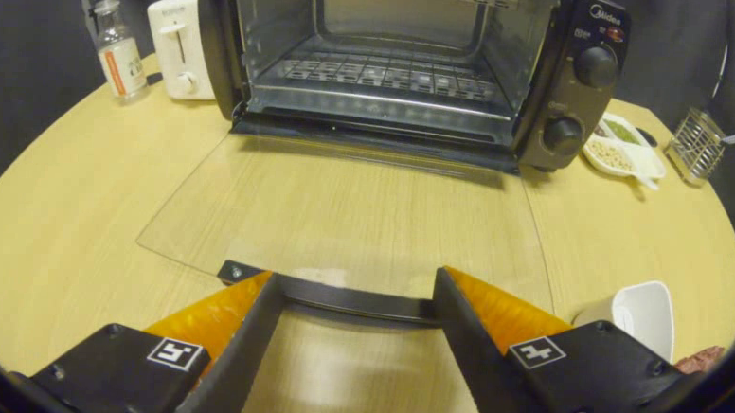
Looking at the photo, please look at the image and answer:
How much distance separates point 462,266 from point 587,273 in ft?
0.375

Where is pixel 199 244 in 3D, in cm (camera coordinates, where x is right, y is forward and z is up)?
(-12.1, 19.8, -3.7)

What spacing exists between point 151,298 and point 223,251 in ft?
0.231

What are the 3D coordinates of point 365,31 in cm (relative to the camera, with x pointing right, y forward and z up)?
(-0.2, 37.9, 29.2)

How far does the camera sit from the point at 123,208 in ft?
0.685

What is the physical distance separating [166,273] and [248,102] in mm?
196

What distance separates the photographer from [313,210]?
0.232m

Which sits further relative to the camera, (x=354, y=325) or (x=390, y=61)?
(x=390, y=61)

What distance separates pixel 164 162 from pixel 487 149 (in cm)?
31.7

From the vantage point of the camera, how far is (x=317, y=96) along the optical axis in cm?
26.4

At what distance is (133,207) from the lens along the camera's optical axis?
0.211 m

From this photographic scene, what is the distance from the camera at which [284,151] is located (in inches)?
11.16

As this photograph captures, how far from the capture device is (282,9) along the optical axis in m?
0.260

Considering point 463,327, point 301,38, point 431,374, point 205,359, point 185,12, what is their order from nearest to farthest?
point 205,359 < point 463,327 < point 431,374 < point 185,12 < point 301,38

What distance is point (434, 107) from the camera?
0.254 meters

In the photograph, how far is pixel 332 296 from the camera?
6.66 inches

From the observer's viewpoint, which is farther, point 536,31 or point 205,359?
point 536,31

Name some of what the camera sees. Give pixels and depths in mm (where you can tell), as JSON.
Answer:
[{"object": "small wire basket", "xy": [695, 144]}, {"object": "white dish", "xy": [640, 314]}, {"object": "small glass bottle", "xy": [118, 51]}, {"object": "black toaster oven", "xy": [408, 55], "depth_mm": 350}, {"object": "white toaster", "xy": [179, 46], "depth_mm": 263}, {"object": "dark door handle", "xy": [351, 299], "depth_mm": 168}]
